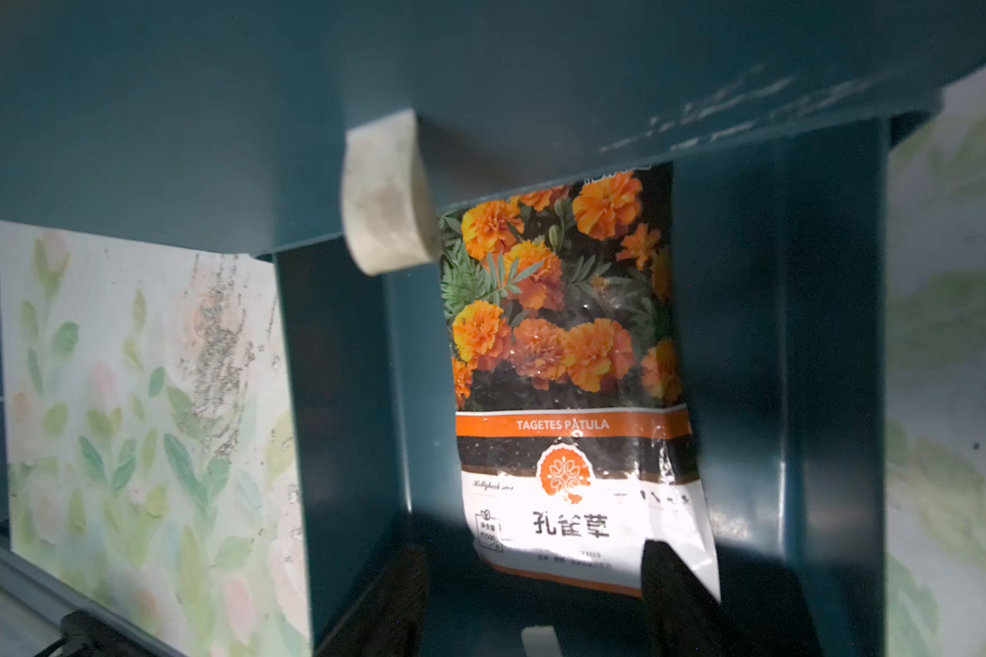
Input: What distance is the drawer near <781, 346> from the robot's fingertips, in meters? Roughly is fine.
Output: 0.12 meters
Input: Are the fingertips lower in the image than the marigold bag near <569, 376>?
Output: yes
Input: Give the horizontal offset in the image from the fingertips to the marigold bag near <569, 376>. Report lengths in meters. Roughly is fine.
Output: 0.02 meters to the right
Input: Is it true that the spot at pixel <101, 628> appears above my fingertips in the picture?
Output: no
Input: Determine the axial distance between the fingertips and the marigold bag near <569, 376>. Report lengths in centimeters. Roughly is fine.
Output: 7 centimeters
